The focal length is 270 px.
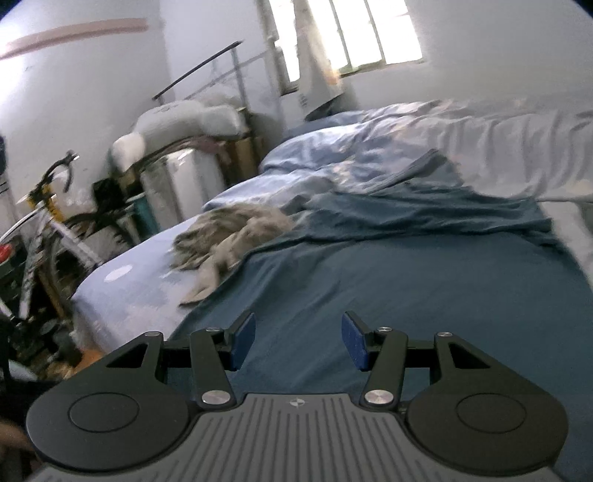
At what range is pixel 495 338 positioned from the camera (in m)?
0.211

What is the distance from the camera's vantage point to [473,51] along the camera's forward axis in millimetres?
864

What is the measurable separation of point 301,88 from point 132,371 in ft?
5.260

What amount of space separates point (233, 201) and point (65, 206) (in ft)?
4.084

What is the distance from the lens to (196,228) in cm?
58.7

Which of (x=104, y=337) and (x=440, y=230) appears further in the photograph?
(x=104, y=337)

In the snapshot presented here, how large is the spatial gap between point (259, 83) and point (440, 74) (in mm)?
1148

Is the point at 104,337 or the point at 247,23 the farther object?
the point at 247,23

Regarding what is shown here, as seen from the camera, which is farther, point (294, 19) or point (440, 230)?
point (294, 19)

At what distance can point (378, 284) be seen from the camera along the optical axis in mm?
353

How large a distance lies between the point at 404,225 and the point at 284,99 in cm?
147.3

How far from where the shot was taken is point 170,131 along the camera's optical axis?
128.0cm

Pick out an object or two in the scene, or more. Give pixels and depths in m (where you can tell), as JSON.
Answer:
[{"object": "rumpled pale duvet", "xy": [463, 141], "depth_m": 0.744}, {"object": "bicycle", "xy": [40, 230]}]

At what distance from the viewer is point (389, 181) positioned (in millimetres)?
715

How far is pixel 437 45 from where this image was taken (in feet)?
3.139

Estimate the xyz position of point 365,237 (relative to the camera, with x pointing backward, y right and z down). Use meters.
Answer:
(-0.482, 0.124, -0.022)

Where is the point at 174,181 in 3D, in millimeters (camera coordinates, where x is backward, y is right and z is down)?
(-1264, -607, -338)

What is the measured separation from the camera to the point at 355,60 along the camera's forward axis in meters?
1.313
